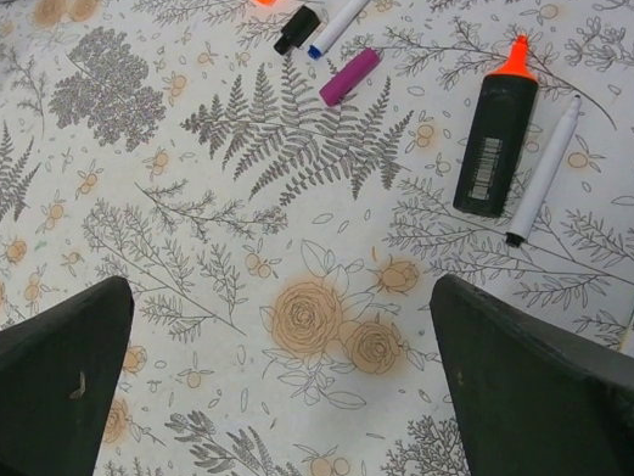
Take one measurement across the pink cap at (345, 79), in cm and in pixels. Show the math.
Actual span: about 4.2 cm
Edges: (323, 100), (375, 52)
Span in pixels = sqrt((375 - 323)^2 + (100 - 52)^2) = 71 px
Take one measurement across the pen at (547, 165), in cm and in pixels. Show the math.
Actual span: about 8.4 cm
Edges: (511, 246), (579, 96)
Span in pixels = sqrt((579 - 511)^2 + (246 - 96)^2) = 165 px
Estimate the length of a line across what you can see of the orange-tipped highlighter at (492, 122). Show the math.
Actual span: about 2.6 cm
Edges: (474, 118), (526, 132)
Span in pixels = sqrt((526 - 474)^2 + (132 - 118)^2) = 54 px
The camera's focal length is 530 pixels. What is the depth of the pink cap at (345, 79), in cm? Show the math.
Depth = focal length * actual span / span in pixels = 530 * 4.2 / 71 = 31.4 cm
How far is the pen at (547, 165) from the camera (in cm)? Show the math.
Depth = focal length * actual span / span in pixels = 530 * 8.4 / 165 = 27.0 cm
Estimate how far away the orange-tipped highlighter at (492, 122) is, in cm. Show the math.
Depth = focal length * actual span / span in pixels = 530 * 2.6 / 54 = 25.5 cm
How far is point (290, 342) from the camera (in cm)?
29.3
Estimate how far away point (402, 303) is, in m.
0.275
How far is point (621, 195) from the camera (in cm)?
25.0
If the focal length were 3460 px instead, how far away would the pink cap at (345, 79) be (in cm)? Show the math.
Depth = focal length * actual span / span in pixels = 3460 * 4.2 / 71 = 204.7 cm
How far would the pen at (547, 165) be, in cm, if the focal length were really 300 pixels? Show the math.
Depth = focal length * actual span / span in pixels = 300 * 8.4 / 165 = 15.3 cm
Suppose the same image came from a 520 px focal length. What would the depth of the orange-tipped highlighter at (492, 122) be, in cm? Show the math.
Depth = focal length * actual span / span in pixels = 520 * 2.6 / 54 = 25.0 cm
